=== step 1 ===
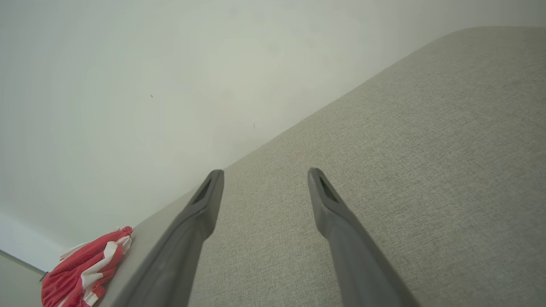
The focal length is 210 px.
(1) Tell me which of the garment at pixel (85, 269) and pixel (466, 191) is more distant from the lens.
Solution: The garment at pixel (85, 269).
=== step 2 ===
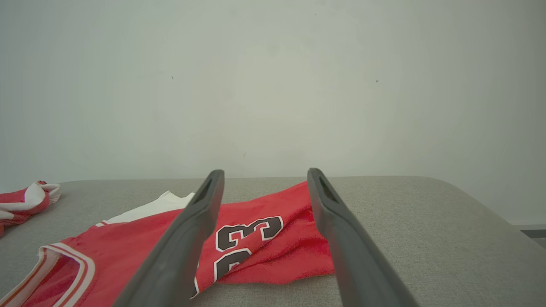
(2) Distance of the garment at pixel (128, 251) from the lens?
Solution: 248 mm.
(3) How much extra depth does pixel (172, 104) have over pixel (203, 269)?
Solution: 413 mm.
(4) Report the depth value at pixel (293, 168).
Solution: 659 mm.
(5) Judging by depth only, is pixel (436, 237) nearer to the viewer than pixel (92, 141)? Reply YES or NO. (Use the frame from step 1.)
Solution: YES.
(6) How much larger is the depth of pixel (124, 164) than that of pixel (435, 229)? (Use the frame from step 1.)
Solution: 554 mm.
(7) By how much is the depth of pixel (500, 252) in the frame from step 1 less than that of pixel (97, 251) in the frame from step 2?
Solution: 120 mm.
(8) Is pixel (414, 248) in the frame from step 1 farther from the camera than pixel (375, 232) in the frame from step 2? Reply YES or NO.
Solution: NO.
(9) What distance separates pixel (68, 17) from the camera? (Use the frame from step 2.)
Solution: 566 mm.
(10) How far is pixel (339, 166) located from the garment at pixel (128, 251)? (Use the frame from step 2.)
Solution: 558 mm.
